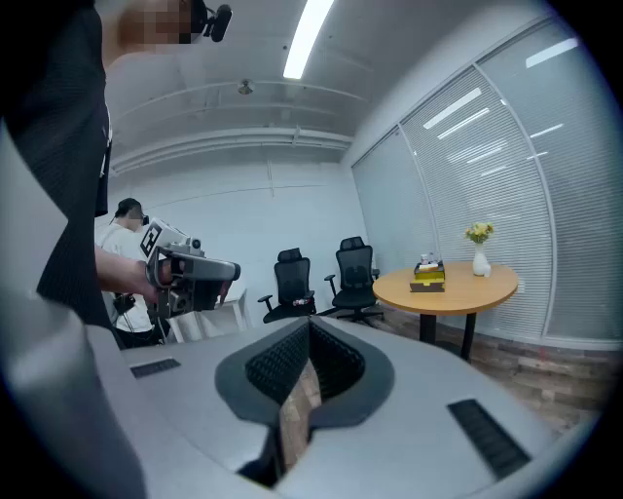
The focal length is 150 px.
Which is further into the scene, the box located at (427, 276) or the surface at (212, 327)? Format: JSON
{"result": "surface at (212, 327)"}

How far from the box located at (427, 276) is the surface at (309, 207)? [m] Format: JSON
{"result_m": 1.88}

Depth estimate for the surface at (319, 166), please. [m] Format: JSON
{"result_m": 2.47}

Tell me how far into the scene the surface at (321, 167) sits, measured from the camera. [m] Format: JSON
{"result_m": 2.48}

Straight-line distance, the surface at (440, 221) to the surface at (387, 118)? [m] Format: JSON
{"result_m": 1.48}

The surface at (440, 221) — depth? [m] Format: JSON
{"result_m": 1.22}

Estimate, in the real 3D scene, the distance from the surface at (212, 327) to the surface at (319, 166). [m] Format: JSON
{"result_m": 3.12}

